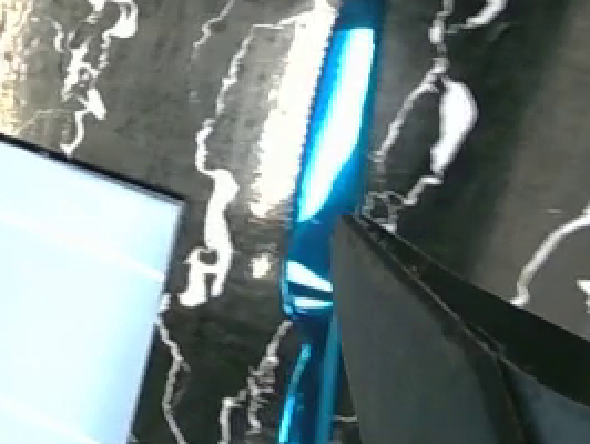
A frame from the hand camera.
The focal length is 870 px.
[request] Measure how far the surface at 127,18 and the surface at 52,169 are from each other.
[reply] Going straight from the surface at 127,18 to the surface at 52,169 covers 0.059m.
[request] When you look at this photo, can you tell me which of the two, the surface at 453,405 or the surface at 300,267, is positioned farther away from the camera that took it?
[reply] Of the surface at 453,405 and the surface at 300,267, the more distant from the viewpoint is the surface at 300,267.
[request] Tell me how far into the scene the surface at 52,169 sits, measured from the camera.
[reply] Seen from the camera, the surface at 52,169 lies at a depth of 0.276m.
[request] From where this photo was taken, how far away is the surface at 127,18?
[reply] The camera is separated from the surface at 127,18 by 0.249m.
[request] Less than 0.12m between the lens and the surface at 94,189? Yes or no?
[reply] No.
[request] Does the gap between the lens and the surface at 116,249 exceed 0.5m? Yes or no?
[reply] No.
[request] The surface at 134,229 is less than 0.1m from camera, true? Yes or no?
[reply] No.
